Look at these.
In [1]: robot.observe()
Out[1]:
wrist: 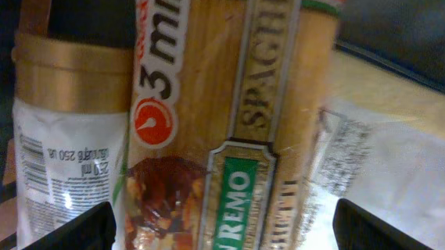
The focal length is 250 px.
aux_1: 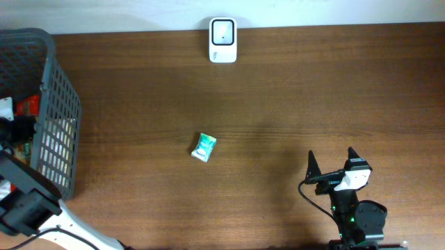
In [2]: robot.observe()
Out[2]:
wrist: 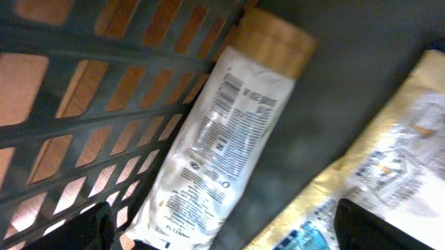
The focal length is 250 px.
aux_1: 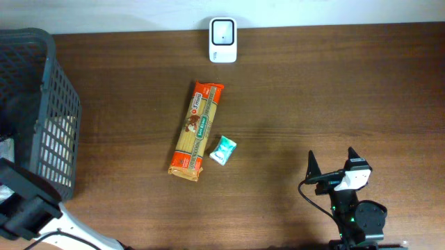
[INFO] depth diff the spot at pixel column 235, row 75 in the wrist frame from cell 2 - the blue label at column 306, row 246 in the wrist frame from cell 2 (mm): -40
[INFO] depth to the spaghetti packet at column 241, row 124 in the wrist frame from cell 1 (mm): 90
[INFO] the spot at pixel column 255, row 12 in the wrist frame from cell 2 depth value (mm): 141
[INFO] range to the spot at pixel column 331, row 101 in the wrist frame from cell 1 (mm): 100
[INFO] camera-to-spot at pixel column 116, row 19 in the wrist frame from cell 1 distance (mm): 121
